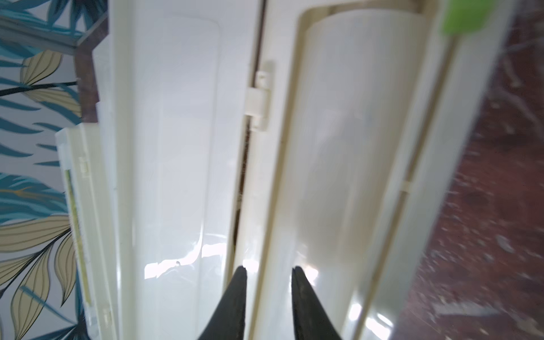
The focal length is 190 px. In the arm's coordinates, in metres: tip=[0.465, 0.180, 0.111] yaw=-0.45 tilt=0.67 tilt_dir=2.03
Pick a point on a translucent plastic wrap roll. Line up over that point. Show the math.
Translucent plastic wrap roll: at (363, 46)
Spot straight below the gripper: (288, 255)
Error right in the picture ~ 0.037 m
Error up in the picture ~ 0.101 m
Picture right, in the arm's axes = (cos(yaw), sin(yaw)) = (cos(-0.45), sin(-0.45)) = (0.900, -0.435)
Picture up, in the arm's axes = (-sin(yaw), cos(yaw)) = (0.435, 0.900)
Move = error right * picture right + error up * picture up = 0.037 * (0.900, -0.435) + 0.101 * (0.435, 0.900) = (0.077, 0.075) m
New position = tip + move = (0.465, 0.180) + (0.077, 0.075) = (0.542, 0.255) m
Distance to move = sqrt(0.077**2 + 0.075**2) = 0.107 m
Lined up already (within 0.02 m)? 0.107 >= 0.02, so no
